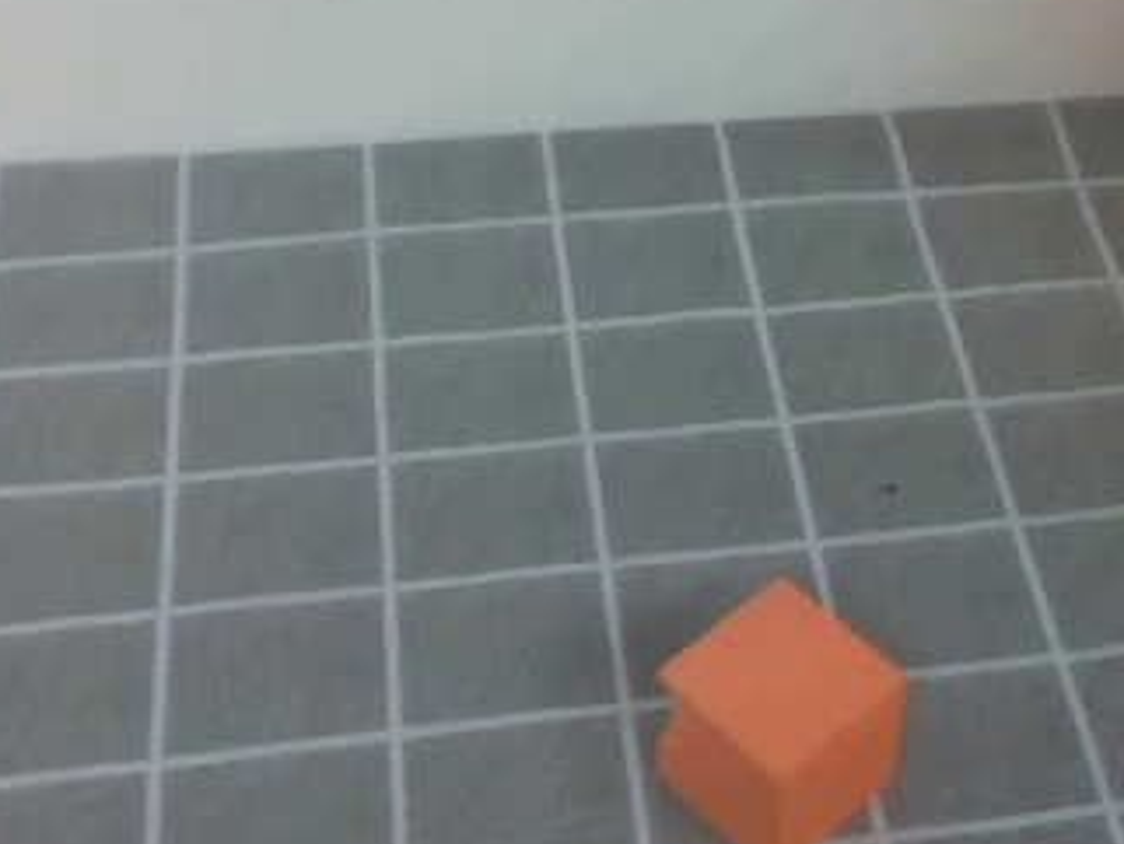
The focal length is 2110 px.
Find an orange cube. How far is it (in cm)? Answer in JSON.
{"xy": [782, 730], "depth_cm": 42.3}
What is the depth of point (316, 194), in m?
0.593
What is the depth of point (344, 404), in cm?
53.3
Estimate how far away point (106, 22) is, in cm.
57.1
